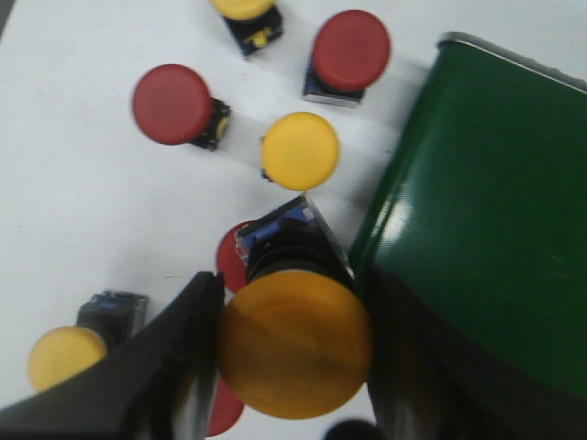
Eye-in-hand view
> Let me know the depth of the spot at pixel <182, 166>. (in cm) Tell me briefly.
About 29.0 cm from the camera.
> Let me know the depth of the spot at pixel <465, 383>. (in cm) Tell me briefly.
About 6.9 cm from the camera.
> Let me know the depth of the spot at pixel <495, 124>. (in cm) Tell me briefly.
About 22.2 cm from the camera.
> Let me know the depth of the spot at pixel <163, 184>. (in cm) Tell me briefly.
About 29.0 cm from the camera.
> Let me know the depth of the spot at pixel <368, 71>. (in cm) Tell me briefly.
About 21.5 cm from the camera.
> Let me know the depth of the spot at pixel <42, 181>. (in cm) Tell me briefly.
About 29.0 cm from the camera.
